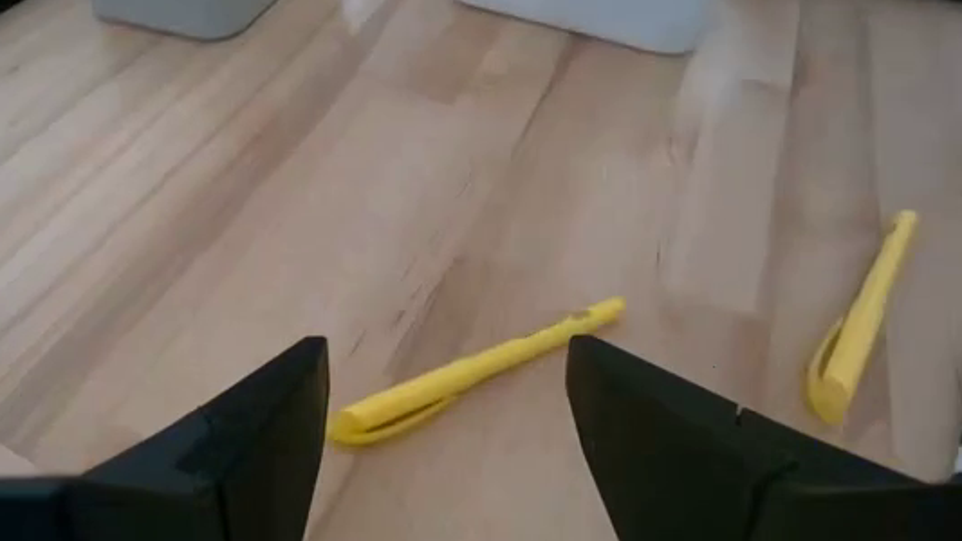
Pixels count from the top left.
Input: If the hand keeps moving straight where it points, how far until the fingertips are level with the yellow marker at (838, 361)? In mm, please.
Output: Approx. 111 mm.
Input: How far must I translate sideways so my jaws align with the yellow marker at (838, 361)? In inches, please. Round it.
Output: 7 in to the right.
